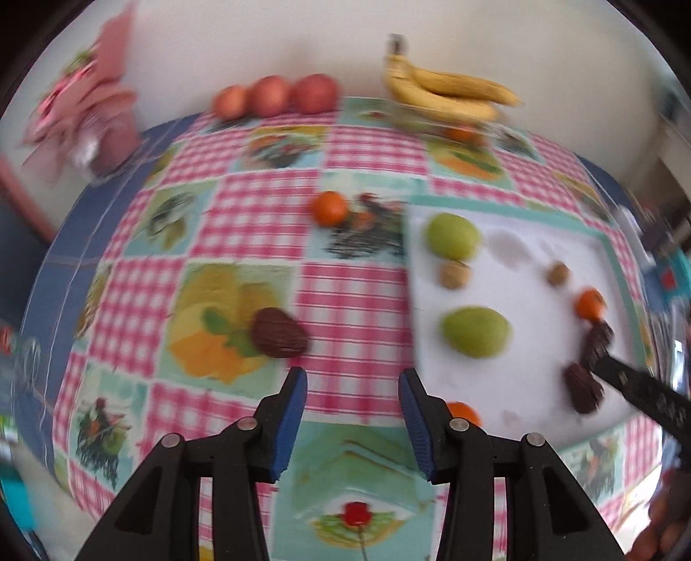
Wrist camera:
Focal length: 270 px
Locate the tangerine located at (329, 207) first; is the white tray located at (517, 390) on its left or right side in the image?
Right.

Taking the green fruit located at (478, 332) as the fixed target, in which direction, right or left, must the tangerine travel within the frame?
Right.

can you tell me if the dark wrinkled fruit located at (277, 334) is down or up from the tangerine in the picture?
Down.

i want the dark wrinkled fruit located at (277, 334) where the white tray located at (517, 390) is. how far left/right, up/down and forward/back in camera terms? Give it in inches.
Right by 7.4 inches, down by 2.0 inches, forward by 0.1 inches.

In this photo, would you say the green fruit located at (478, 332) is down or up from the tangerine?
Down.

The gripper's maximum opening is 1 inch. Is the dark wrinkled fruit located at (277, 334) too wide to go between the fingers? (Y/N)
Y.

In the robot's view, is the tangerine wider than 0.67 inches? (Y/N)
Y.

